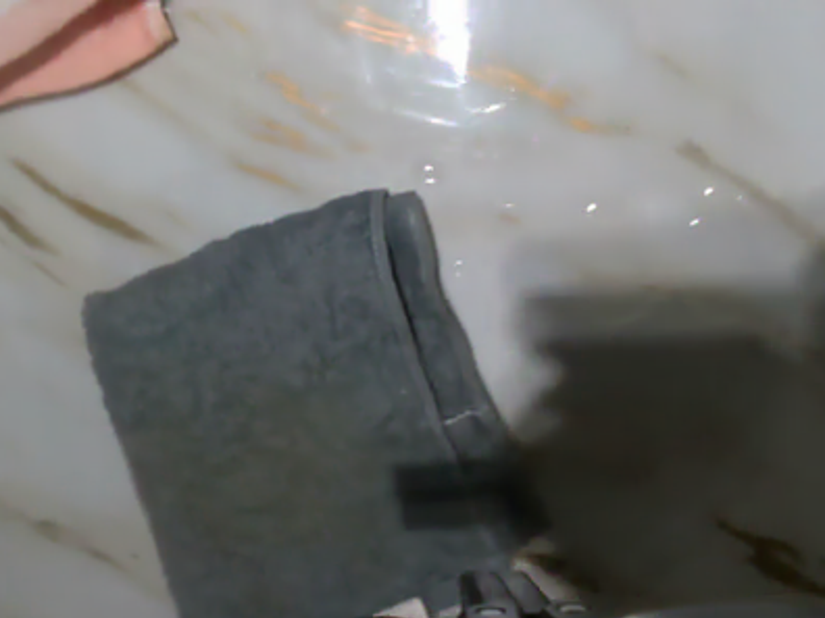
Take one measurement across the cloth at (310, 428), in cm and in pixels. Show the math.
Actual span ≈ 15.9 cm
Endpoints: (137, 489), (476, 371)
Span in pixels = √((476 - 137)² + (489 - 371)²) = 359 px
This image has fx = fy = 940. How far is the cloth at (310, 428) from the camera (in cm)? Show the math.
Distance from the camera = focal length · actual span / span in pixels = 940 · 15.9 / 359 = 41.6 cm
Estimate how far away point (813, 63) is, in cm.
37.4
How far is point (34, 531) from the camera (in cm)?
47.7
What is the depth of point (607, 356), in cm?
41.2
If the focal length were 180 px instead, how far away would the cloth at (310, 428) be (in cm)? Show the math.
Distance from the camera = focal length · actual span / span in pixels = 180 · 15.9 / 359 = 8.0 cm
